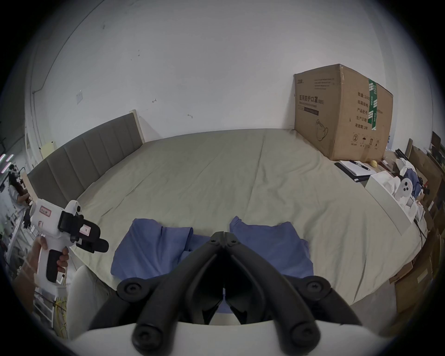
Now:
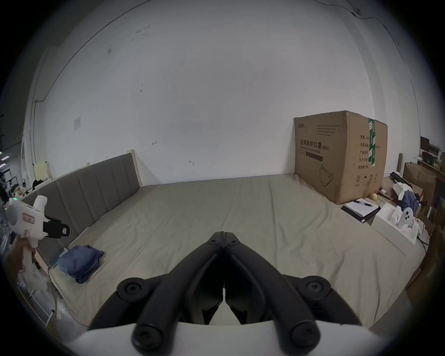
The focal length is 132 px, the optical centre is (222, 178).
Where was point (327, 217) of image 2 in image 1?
[316, 167]
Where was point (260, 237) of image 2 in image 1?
[240, 175]
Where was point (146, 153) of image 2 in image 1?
[147, 111]
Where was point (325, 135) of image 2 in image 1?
[321, 89]
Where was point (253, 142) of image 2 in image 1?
[250, 95]
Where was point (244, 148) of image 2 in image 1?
[241, 101]
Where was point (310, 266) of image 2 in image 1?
[286, 206]
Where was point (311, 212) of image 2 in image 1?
[299, 160]
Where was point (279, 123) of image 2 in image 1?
[278, 78]
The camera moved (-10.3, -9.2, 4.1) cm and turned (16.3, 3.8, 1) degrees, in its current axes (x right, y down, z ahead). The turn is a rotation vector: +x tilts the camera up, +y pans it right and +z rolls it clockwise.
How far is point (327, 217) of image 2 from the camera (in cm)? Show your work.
Match in image 1: (316, 167)
Lens distortion: too large to triangulate
Estimated depth ≈ 46.4 cm
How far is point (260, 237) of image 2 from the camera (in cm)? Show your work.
Match in image 1: (240, 175)
Lens distortion: too large to triangulate
Estimated depth ≈ 44.4 cm
